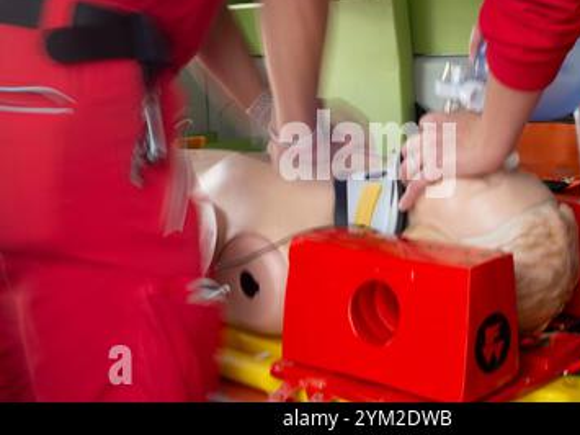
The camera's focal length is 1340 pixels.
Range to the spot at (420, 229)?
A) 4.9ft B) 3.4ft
A
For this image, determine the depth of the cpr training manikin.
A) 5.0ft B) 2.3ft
A
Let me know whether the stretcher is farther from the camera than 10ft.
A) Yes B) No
B
